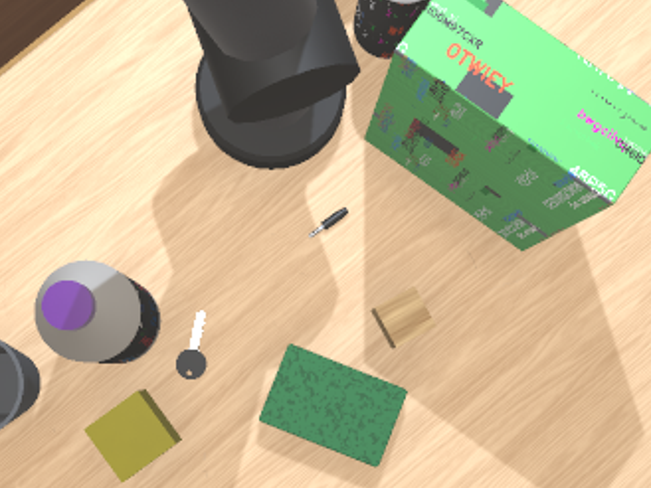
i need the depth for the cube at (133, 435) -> 0.758 m
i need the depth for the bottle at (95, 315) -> 0.645 m
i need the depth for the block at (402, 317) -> 0.790 m
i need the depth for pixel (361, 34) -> 0.822 m
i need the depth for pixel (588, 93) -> 0.612 m
